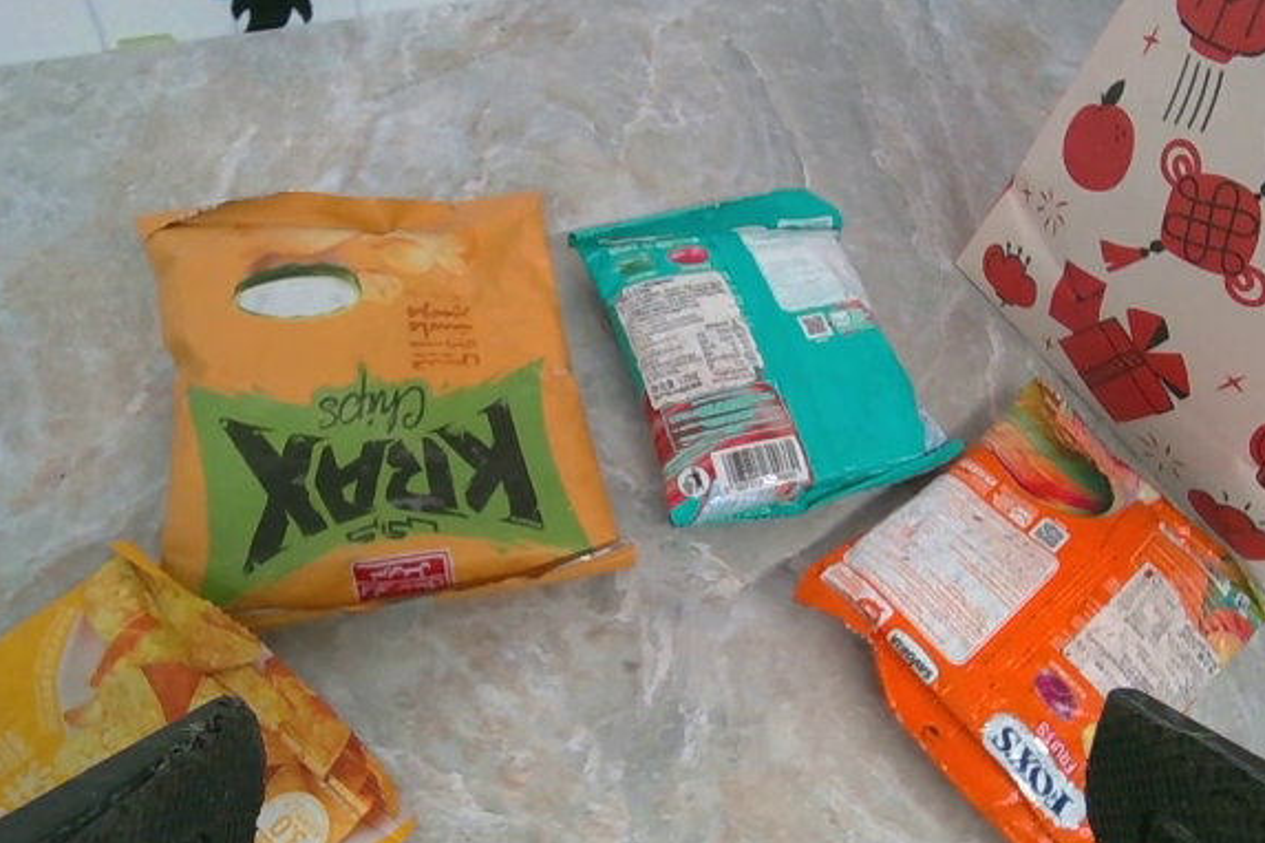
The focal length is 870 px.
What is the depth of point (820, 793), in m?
0.296
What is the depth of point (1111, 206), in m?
0.343
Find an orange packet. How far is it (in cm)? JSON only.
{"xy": [1043, 594], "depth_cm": 31.9}
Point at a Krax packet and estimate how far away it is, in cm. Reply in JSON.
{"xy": [369, 429], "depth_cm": 30.5}
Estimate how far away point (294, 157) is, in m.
0.408
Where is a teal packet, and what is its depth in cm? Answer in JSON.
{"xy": [756, 363], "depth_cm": 34.9}
